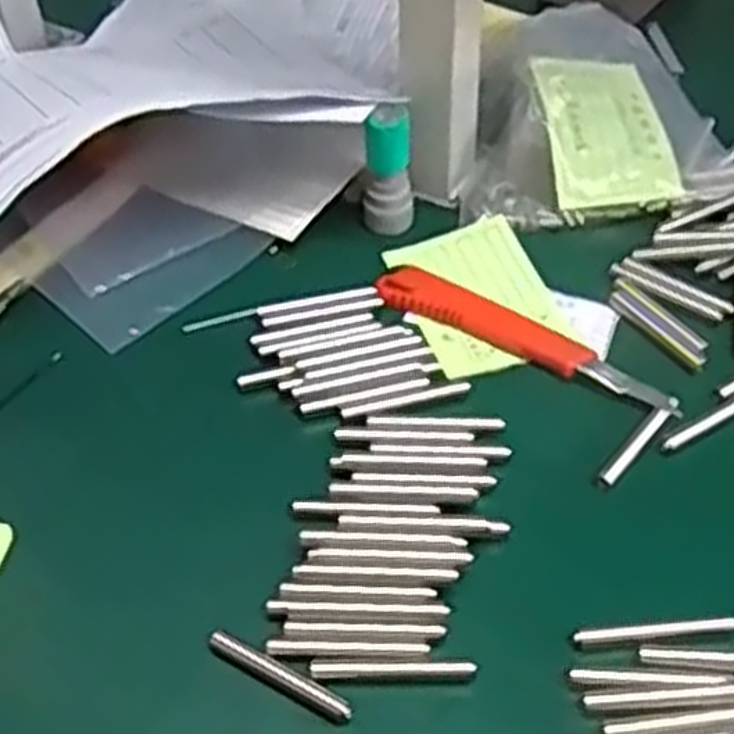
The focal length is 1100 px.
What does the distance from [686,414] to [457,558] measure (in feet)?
0.426

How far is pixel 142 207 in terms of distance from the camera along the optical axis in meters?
0.597

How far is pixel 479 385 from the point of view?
490 millimetres

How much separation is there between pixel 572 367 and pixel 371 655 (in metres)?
0.171

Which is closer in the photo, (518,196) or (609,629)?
(609,629)

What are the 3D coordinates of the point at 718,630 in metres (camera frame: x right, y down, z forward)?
(0.127, 0.096, 0.393)

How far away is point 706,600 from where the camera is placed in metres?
0.402

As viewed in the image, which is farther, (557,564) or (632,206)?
(632,206)

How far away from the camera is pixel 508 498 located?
1.445ft

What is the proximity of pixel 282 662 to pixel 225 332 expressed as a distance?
184 mm

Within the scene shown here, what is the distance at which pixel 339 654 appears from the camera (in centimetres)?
39.0

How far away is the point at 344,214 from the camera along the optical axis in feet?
1.904

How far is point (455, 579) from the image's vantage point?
0.408 m

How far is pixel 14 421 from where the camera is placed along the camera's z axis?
0.487 m

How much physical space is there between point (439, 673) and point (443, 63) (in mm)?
299

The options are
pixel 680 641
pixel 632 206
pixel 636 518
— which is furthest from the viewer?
pixel 632 206

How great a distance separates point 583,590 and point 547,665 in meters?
0.037

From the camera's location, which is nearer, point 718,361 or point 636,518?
point 636,518

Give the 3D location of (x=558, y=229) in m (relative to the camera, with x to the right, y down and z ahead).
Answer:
(0.099, -0.070, 0.572)

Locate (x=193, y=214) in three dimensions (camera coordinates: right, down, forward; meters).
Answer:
(-0.092, -0.080, 0.587)

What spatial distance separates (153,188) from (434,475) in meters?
0.259

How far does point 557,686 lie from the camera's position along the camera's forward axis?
1.242 feet

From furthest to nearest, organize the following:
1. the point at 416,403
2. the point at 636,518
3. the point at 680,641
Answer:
1. the point at 416,403
2. the point at 636,518
3. the point at 680,641
